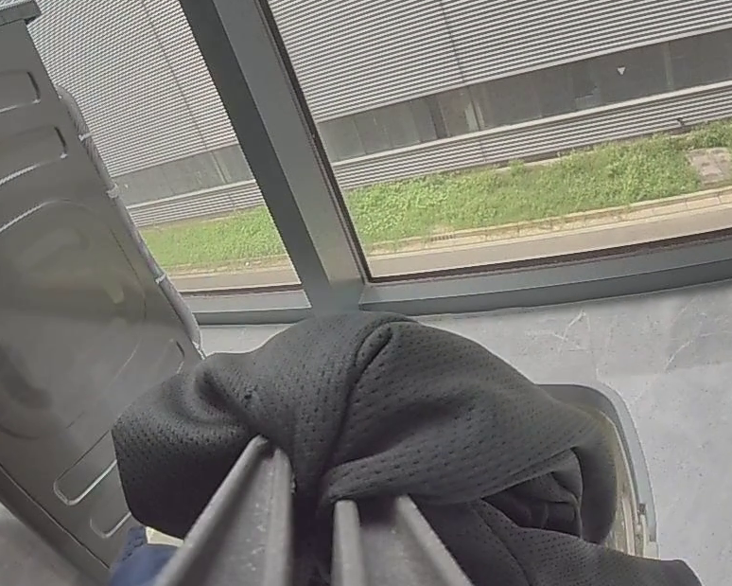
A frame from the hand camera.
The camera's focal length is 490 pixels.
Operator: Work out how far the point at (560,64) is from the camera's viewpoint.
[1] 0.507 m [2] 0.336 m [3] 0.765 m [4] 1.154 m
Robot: 3
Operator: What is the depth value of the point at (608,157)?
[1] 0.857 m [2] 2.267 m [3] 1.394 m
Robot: 1
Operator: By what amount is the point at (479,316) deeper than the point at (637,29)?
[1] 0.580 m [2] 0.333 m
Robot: 2
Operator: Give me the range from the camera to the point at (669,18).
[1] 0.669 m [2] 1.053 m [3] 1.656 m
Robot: 1
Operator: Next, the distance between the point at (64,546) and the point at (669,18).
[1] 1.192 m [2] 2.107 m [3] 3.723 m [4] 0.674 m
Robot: 1
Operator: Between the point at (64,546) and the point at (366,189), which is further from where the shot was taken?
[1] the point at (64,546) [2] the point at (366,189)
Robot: 2
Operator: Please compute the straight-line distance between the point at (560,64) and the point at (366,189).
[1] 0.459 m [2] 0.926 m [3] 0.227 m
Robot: 1
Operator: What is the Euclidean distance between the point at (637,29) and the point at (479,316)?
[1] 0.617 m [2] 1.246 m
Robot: 1
